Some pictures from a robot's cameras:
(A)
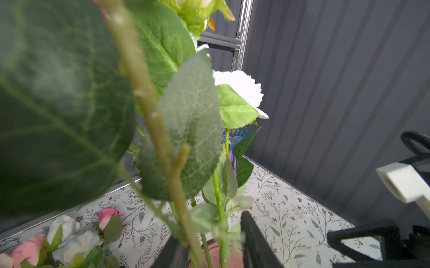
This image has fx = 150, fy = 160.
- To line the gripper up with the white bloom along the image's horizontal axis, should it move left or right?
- left
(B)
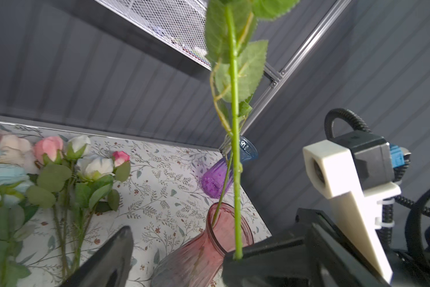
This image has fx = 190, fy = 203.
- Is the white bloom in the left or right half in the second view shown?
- left
